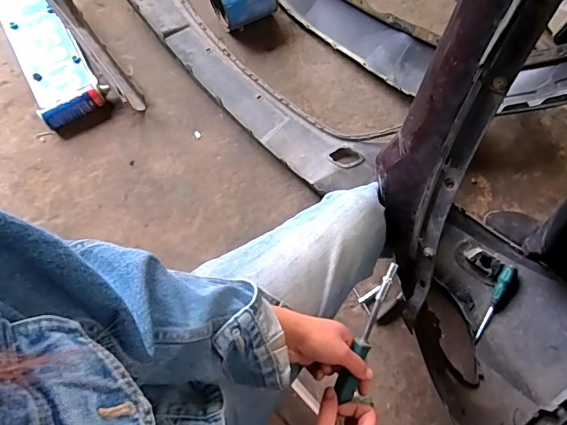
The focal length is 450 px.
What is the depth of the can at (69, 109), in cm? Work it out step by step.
Endpoints: (43, 121), (106, 92)
Actual size ~ 18.5 cm
Apparent size = sqrt((106 - 43)**2 + (121 - 92)**2) = 69 px
Distance = focal length * actual size / apparent size = 450 * 18.5 / 69 = 120.7 cm
